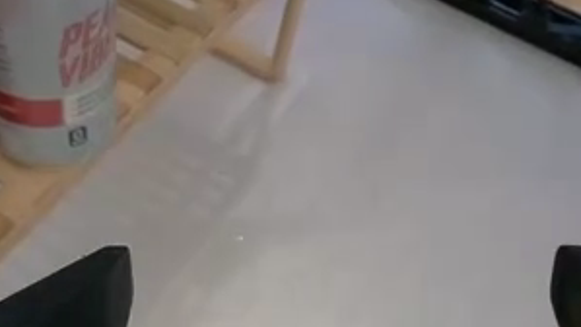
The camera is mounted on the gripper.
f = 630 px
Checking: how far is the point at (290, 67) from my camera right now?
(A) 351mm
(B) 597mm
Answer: B
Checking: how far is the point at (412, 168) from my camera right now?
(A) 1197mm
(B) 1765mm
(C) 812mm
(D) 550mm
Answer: D
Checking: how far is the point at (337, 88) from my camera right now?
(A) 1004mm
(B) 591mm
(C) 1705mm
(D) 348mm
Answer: B
